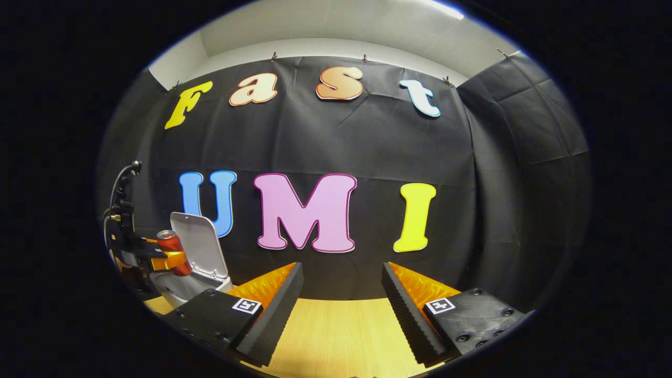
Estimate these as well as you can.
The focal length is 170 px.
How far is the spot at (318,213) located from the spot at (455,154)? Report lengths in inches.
27.0
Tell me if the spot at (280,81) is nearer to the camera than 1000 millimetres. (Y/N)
Y.
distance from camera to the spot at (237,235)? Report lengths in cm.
53.3
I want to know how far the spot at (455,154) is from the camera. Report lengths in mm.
629
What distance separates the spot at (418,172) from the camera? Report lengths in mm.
598
